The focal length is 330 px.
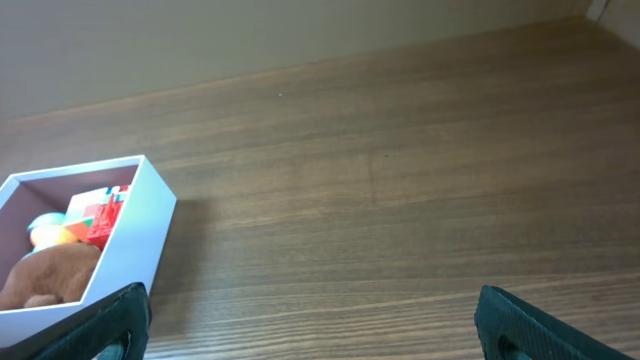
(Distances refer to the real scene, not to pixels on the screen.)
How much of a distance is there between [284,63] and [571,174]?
0.525 meters

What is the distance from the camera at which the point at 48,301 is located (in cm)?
32.8

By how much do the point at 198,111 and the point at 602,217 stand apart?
623 millimetres

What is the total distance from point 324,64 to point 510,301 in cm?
64.2

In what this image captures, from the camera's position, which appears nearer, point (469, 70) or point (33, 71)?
point (469, 70)

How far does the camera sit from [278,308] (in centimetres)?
35.0

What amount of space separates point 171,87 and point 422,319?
0.649 meters

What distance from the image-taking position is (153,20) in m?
0.592

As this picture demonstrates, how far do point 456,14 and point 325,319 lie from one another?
1.984 feet

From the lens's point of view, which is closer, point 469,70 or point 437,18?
point 469,70

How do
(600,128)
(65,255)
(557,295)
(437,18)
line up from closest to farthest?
1. (557,295)
2. (65,255)
3. (600,128)
4. (437,18)

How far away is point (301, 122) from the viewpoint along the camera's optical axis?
0.553m

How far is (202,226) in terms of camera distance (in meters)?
0.436

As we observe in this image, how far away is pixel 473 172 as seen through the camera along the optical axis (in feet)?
1.427

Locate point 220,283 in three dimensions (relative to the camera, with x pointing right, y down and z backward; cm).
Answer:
(-11.5, 11.9, -37.9)

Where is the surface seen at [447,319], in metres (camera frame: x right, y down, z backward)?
(0.123, 0.136, -0.320)

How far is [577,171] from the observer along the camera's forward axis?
0.413 meters

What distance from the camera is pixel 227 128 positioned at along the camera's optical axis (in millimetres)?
571

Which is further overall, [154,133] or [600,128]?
[154,133]

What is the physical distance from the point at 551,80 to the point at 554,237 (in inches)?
12.19

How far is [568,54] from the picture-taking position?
578 millimetres

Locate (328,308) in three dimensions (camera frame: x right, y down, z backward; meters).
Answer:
(0.008, 0.134, -0.343)

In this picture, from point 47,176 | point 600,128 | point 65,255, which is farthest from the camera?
point 600,128
